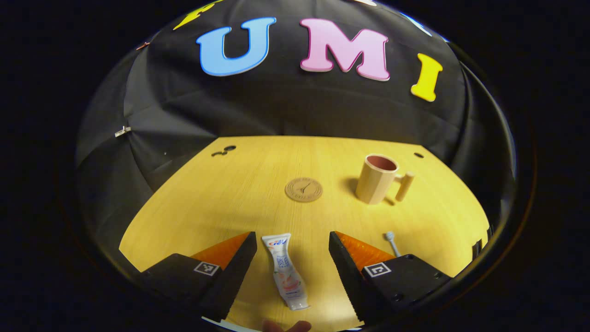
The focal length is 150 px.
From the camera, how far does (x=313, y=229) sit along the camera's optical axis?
264 millimetres

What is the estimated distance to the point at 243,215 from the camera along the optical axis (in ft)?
0.963

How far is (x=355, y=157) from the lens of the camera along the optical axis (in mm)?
510

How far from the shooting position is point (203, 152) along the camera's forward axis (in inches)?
22.23

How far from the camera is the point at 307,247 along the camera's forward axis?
0.229 meters

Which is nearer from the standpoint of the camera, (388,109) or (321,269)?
(321,269)

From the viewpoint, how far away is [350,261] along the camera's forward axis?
0.086m

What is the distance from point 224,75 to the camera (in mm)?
413

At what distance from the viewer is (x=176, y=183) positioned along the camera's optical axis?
0.374 metres

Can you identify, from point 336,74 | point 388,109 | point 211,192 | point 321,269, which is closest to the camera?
point 321,269

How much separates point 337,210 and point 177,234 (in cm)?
37.1

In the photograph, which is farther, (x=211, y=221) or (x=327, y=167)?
(x=327, y=167)

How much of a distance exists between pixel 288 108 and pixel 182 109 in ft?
1.638

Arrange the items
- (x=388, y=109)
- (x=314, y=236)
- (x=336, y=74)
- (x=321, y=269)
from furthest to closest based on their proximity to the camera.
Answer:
(x=388, y=109), (x=336, y=74), (x=314, y=236), (x=321, y=269)

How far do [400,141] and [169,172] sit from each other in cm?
122.6

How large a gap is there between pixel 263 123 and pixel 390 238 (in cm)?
64.0

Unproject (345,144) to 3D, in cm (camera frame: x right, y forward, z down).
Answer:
(22.4, 60.6, -12.4)

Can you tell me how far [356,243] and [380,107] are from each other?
2.040 feet

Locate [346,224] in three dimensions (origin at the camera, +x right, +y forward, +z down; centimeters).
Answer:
(10.5, 26.6, 12.6)

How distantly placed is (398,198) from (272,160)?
404 mm

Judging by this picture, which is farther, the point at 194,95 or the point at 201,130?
the point at 201,130

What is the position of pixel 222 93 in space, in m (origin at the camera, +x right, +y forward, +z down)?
(-0.300, 0.487, -0.360)

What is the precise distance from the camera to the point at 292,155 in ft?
1.717
